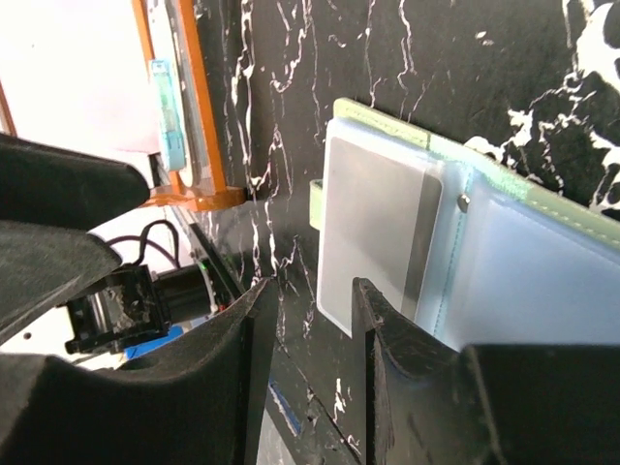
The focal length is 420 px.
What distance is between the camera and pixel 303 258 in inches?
10.31

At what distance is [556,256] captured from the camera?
0.100 metres

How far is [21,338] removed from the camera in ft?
1.288

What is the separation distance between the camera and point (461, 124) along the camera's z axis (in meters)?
0.128

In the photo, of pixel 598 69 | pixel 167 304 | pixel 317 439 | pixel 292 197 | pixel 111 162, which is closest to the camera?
pixel 598 69

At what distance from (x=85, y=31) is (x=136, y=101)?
108 millimetres

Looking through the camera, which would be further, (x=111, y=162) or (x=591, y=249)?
(x=111, y=162)

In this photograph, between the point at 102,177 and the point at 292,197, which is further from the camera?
the point at 292,197

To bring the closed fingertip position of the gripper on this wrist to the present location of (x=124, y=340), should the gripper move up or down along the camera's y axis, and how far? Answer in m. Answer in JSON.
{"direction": "down", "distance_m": 0.085}

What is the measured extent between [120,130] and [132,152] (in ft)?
0.131

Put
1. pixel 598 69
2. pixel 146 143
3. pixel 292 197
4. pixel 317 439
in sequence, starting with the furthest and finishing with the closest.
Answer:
pixel 146 143
pixel 317 439
pixel 292 197
pixel 598 69

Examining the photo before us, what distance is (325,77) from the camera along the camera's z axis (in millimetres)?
191

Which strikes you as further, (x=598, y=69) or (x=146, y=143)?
(x=146, y=143)

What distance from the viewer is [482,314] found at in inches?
4.96

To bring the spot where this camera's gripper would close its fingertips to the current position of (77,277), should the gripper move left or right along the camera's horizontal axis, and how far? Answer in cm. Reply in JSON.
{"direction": "left", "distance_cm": 7.0}

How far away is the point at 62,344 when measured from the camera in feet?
1.320

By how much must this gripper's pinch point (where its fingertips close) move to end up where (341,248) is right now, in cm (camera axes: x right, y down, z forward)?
(1.3, -1.2, 3.2)

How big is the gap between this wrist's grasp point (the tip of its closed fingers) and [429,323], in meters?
0.045

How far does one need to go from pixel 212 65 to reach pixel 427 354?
0.312 m

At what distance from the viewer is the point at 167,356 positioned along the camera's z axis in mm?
80

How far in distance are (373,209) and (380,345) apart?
3.14 inches

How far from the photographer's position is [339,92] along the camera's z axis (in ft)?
0.606

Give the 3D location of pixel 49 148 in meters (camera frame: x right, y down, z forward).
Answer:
(-0.094, -0.030, 0.156)

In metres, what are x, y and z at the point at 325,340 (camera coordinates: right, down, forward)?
(0.010, 0.068, 0.263)

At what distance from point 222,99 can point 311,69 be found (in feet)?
0.485

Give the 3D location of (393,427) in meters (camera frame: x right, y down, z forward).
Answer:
(0.013, 0.029, 0.062)

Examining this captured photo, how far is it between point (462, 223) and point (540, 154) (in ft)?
0.100
